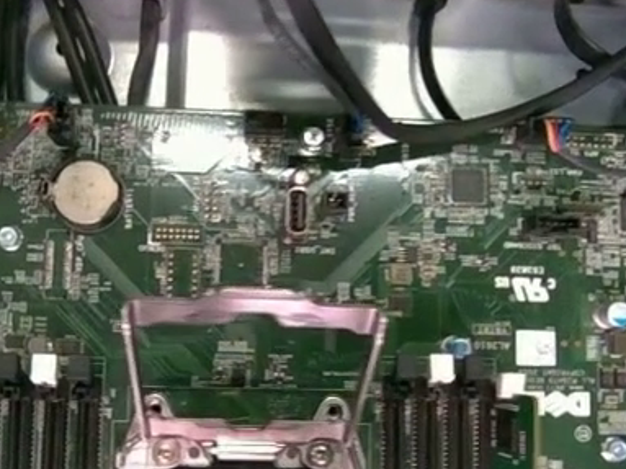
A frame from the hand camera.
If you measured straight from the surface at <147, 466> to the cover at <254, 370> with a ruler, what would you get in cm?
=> 4.3
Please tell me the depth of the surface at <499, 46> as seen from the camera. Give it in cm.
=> 24.5
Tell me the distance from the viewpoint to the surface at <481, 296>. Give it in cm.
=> 21.4
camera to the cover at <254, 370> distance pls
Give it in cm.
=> 20.0
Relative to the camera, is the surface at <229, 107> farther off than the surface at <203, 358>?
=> yes
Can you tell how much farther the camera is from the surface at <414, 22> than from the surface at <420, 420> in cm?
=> 4.3
